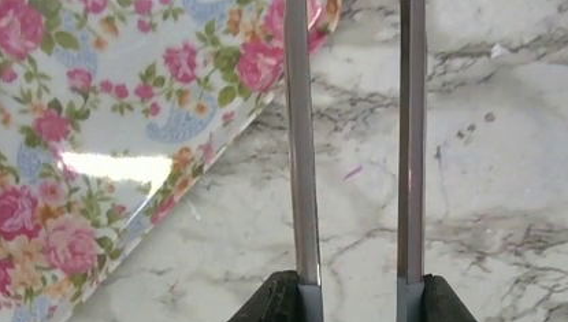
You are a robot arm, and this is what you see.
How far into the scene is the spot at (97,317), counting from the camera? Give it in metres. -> 0.366 m.
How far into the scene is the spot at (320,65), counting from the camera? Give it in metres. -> 0.328 m.
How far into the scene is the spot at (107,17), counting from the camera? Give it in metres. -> 0.323 m.
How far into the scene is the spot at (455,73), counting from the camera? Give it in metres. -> 0.325 m.
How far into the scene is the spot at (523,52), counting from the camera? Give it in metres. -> 0.321 m.
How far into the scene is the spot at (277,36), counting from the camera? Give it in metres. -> 0.322 m.
